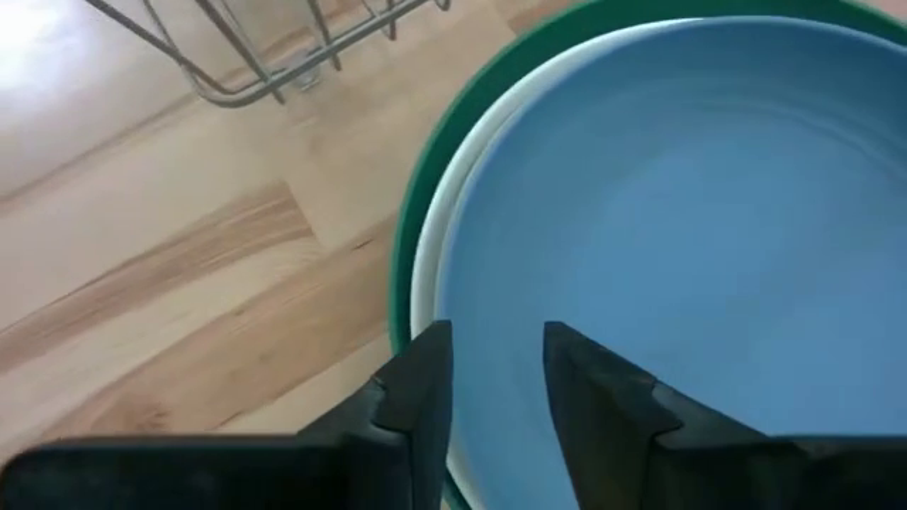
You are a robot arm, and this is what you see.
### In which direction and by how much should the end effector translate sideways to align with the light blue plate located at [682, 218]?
Estimate: 7.1 cm to the right.

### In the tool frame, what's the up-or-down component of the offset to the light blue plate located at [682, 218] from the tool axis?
Target offset 1.2 cm up.

